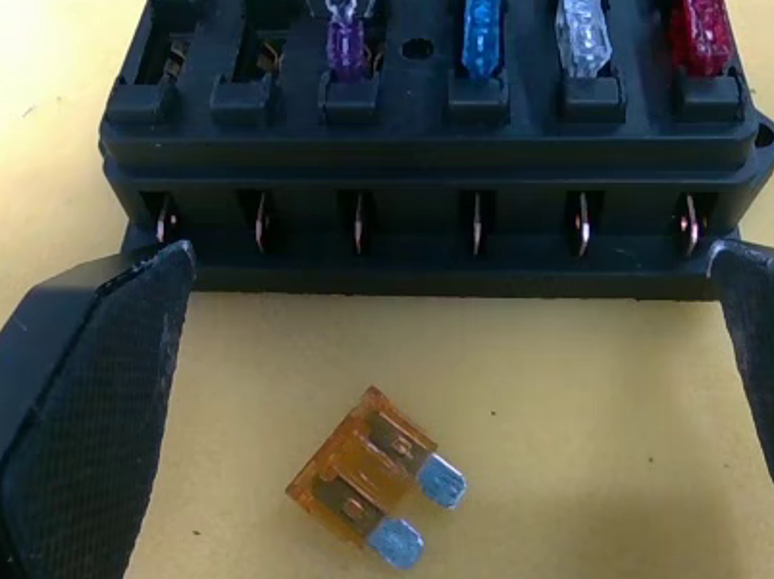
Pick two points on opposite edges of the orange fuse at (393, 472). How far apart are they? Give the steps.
Physical size ~ 1.8 cm
Endpoints: (341, 537), (425, 435)
Apparent size = sqrt((425 - 341)**2 + (537 - 435)**2) = 132 px
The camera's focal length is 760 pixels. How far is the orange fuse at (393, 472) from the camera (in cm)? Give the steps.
Depth = focal length * physical size / apparent size = 760 * 1.8 / 132 = 10.4 cm
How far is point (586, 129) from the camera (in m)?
0.10
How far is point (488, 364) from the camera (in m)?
0.11
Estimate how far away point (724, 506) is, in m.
0.10
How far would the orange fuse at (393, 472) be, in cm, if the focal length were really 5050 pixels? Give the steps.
Depth = focal length * physical size / apparent size = 5050 * 1.8 / 132 = 68.9 cm
